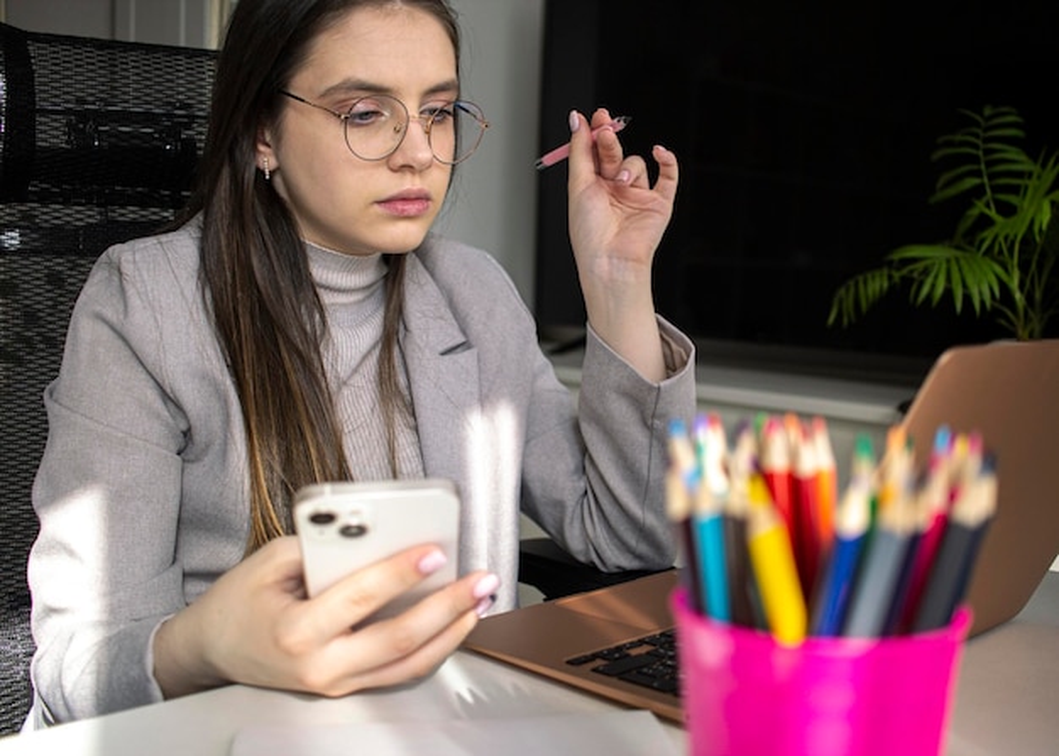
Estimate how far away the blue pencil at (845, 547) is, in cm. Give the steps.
Opposite edges: (862, 478), (823, 637)
Physical span across the line of sight ≈ 5.1 cm
Span in pixels = √((862 − 823)² + (637 − 478)²) = 164 px
Focal length ≈ 1250 px
Depth = focal length × physical span / span in pixels = 1250 × 5.1 / 164 = 38.9 cm
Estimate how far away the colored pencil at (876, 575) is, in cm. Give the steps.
Opposite edges: (907, 493), (860, 639)
Physical span across the line of sight ≈ 4.7 cm
Span in pixels = √((907 − 860)² + (639 − 493)²) = 153 px
Depth = focal length × physical span / span in pixels = 1250 × 4.7 / 153 = 38.4 cm
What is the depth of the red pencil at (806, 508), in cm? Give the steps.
Opposite edges: (801, 420), (811, 600)
Physical span across the line of sight ≈ 6.1 cm
Span in pixels = √((811 − 801)² + (600 − 420)²) = 180 px
Depth = focal length × physical span / span in pixels = 1250 × 6.1 / 180 = 42.4 cm
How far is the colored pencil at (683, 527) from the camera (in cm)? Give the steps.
Opposite edges: (683, 420), (692, 607)
Physical span across the line of sight ≈ 6.1 cm
Span in pixels = √((692 − 683)² + (607 − 420)²) = 187 px
Depth = focal length × physical span / span in pixels = 1250 × 6.1 / 187 = 40.8 cm
